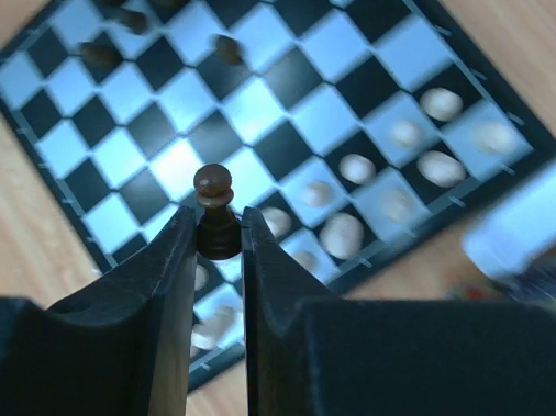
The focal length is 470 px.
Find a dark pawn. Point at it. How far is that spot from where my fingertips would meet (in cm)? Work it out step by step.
Where the fingertips would meet: pixel (220, 220), depth ≈ 14.9 cm
Dark pawn: pixel (219, 227), depth ≈ 13.9 cm
Forward = object depth - fingertip depth = 13.9 - 14.9 = -1.0 cm
Right of the fingertips ≈ 0.0 cm
Down from the fingertips ≈ 0.1 cm
Distance = √(forward² + right² + down²) = √((-1.0)² + 0.0² + 0.1²) = 1.0 cm
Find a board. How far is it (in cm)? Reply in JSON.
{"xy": [352, 41], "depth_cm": 28.1}
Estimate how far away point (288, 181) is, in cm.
29.3
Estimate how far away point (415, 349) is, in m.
0.031
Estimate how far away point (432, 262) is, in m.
0.285
